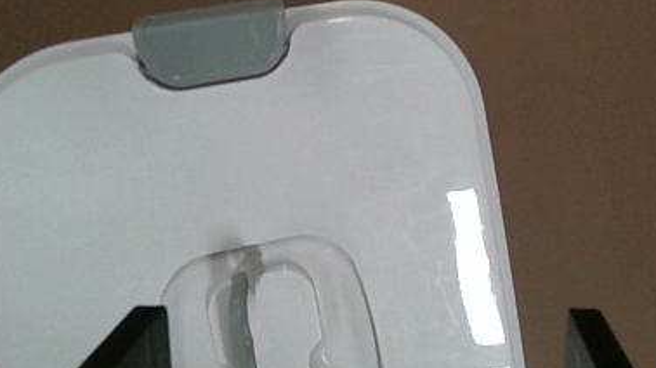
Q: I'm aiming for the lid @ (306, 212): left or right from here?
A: left
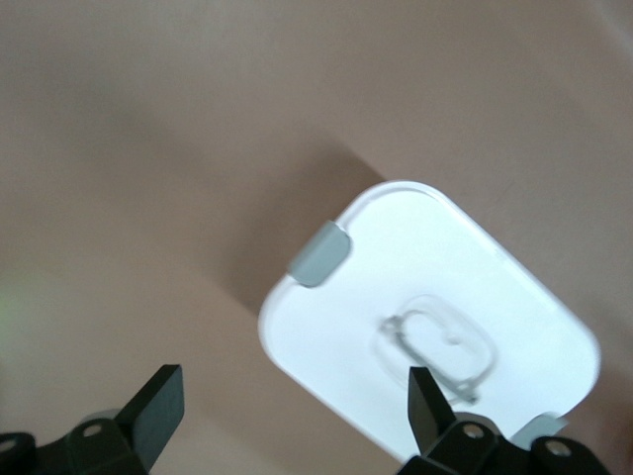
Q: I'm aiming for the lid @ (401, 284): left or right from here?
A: right
